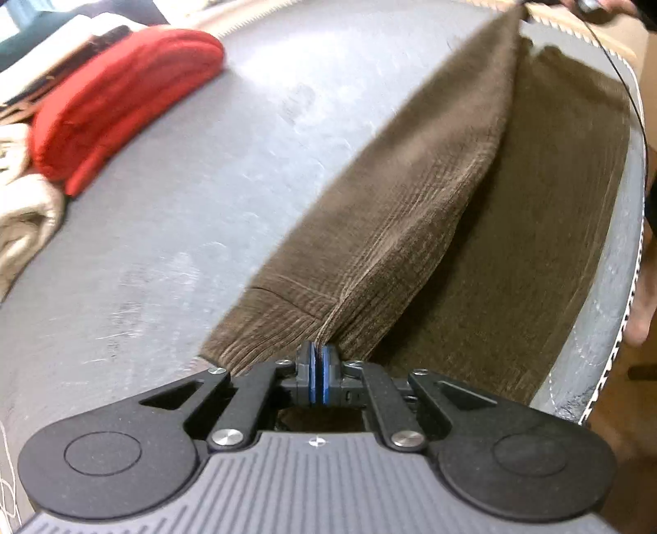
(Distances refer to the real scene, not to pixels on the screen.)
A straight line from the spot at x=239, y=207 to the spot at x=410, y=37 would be 523 mm long.
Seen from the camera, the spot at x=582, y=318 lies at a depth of 177 mm.
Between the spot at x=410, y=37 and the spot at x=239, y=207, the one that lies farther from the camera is the spot at x=410, y=37.
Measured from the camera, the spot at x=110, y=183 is 526 mm away.
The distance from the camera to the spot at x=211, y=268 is 306 mm.
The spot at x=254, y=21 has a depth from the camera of 933 mm.
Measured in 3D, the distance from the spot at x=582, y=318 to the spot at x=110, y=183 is 796 mm.
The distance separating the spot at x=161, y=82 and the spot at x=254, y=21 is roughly 732 mm.
